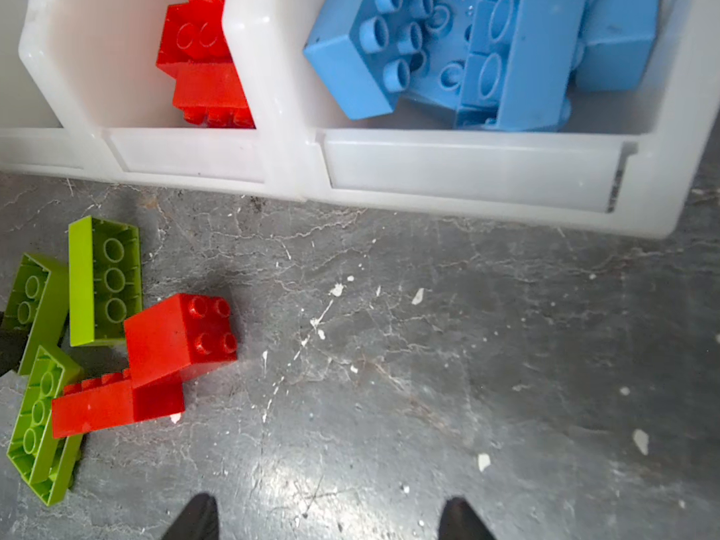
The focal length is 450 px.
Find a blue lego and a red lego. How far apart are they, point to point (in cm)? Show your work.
Blue lego: pixel (363, 50), depth ≈ 13.7 cm
Red lego: pixel (182, 340), depth ≈ 19.6 cm
Difference across the image ≈ 12.0 cm
Depth difference = 19.6 - 13.7 = 5.9 cm
Distance = sqrt(difference across the image^2 + depth difference^2) = sqrt(12.0^2 + 5.9^2) = 13.4 cm
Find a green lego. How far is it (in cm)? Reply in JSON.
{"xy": [107, 299], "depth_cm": 24.0}
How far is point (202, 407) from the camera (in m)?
0.226
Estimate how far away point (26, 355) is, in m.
0.266
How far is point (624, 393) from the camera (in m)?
0.147
